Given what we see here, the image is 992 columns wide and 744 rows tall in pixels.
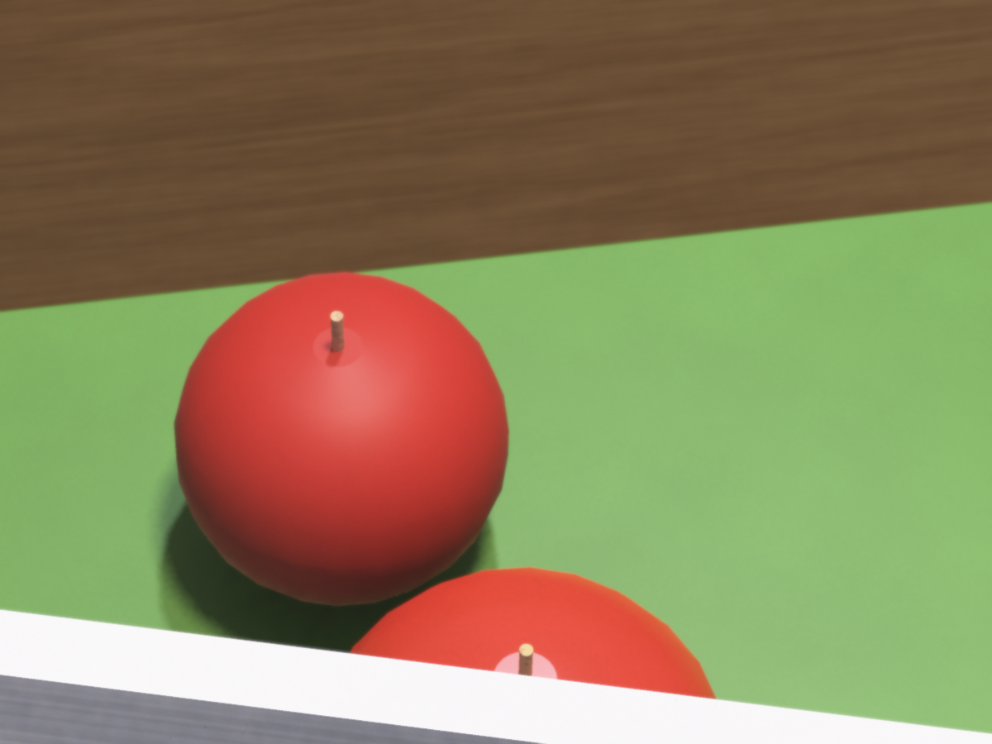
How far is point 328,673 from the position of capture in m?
0.479

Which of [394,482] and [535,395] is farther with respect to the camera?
[535,395]

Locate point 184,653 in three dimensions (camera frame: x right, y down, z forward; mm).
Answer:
(-46, 42, 481)

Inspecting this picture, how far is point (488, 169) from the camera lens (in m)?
1.049

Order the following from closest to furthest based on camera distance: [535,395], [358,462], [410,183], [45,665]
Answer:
[45,665], [358,462], [535,395], [410,183]

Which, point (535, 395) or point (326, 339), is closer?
point (326, 339)

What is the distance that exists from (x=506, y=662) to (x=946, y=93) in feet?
1.657

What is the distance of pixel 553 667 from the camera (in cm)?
59.1

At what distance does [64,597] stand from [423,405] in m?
0.097

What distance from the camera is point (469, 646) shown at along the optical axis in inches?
23.43

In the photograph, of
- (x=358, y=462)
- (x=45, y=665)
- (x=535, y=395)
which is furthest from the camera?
(x=535, y=395)

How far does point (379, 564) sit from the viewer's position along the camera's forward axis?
650 millimetres

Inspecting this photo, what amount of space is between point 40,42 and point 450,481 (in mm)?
366

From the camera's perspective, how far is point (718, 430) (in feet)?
2.345

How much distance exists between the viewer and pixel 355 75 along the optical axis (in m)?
1.003

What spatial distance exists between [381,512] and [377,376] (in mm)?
27

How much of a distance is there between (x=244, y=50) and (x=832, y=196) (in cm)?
21.9

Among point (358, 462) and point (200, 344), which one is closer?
point (358, 462)

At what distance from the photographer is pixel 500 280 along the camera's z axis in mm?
739

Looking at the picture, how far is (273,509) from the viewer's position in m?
0.644

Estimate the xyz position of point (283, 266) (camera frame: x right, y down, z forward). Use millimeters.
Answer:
(-70, -35, 1074)

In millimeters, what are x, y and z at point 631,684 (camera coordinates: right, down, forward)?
(25, 57, 593)
